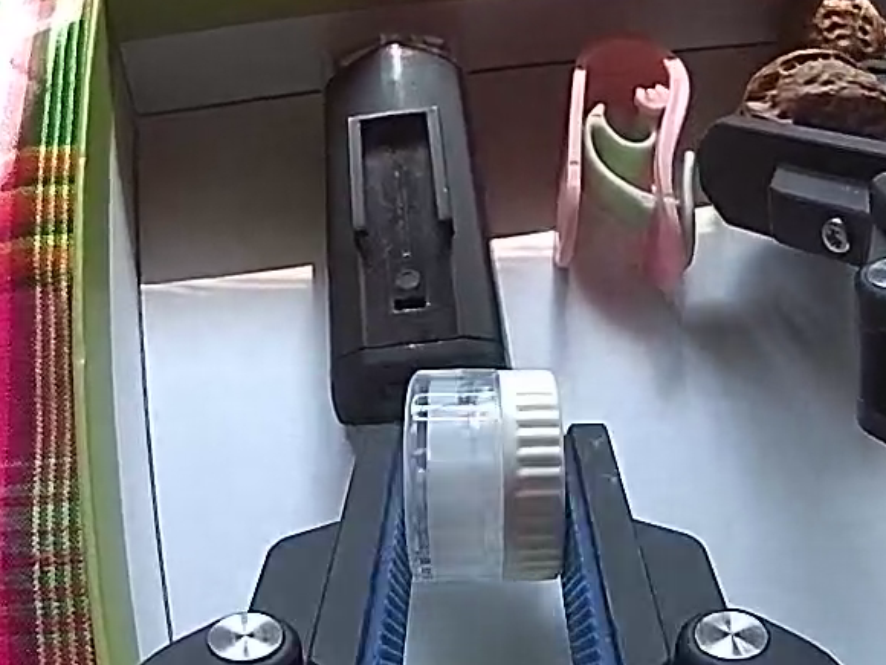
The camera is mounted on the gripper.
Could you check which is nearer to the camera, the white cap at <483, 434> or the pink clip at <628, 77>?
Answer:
The white cap, it seems.
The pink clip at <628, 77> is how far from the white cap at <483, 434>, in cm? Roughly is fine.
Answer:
Just about 8 cm.
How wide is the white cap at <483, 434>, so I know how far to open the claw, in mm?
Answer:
It measures about 18 mm.
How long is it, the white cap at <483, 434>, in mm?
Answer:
It measures roughly 26 mm.
